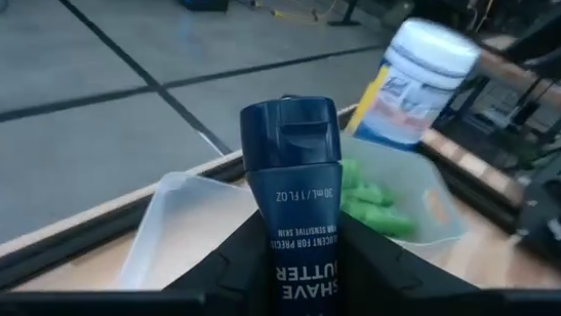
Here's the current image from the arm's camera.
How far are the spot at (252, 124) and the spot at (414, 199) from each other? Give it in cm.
40.1 cm
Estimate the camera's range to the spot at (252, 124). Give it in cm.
8.6 cm
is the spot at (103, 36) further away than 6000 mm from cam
no
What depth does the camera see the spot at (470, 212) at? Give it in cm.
52.9 cm
